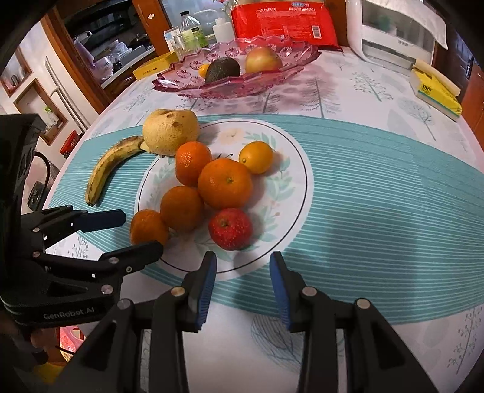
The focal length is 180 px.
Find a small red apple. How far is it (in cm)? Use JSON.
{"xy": [230, 227], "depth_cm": 13.2}
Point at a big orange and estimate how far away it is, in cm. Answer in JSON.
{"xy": [224, 180], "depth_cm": 14.2}
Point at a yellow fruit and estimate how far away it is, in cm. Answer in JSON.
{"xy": [256, 156], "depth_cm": 15.7}
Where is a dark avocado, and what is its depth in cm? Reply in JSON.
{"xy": [224, 67], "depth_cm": 23.6}
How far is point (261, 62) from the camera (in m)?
0.218
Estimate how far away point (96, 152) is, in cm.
30.3
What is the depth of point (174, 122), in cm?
17.2
